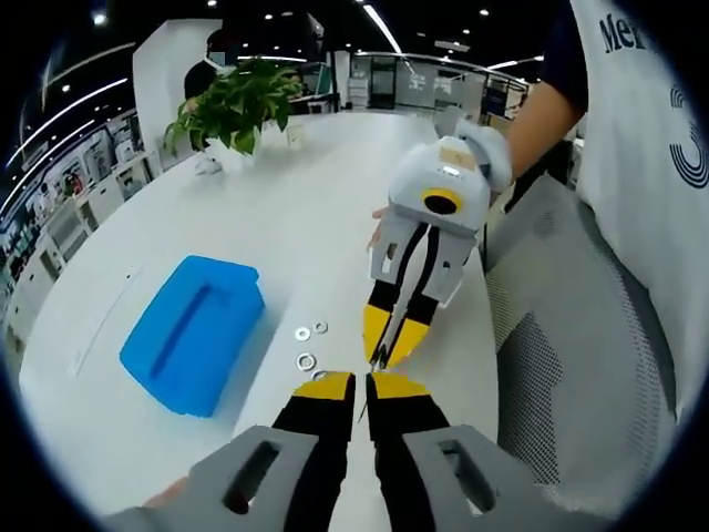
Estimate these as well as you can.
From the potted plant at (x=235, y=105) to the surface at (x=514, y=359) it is 69.2 cm.
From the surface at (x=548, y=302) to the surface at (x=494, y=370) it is 10.8 cm.
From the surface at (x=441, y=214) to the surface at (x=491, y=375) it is 17.1 cm.
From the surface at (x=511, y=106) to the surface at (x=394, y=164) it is 585.3 cm.
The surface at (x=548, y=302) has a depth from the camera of 20.6 cm.
